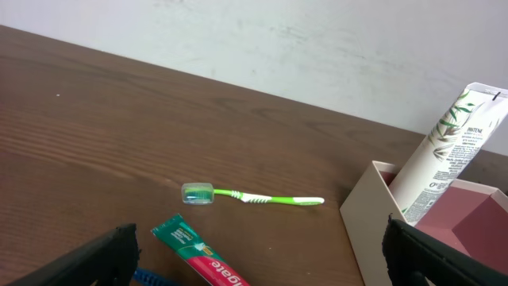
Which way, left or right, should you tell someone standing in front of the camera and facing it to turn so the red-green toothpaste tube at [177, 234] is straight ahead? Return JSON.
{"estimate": "right"}
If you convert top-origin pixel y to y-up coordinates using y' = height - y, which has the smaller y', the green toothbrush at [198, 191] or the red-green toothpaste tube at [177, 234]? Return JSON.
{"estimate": "the red-green toothpaste tube"}
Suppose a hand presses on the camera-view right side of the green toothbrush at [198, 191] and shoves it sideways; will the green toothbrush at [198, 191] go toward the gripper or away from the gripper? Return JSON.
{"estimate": "away from the gripper"}
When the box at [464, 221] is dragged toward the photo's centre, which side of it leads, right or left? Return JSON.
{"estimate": "left"}
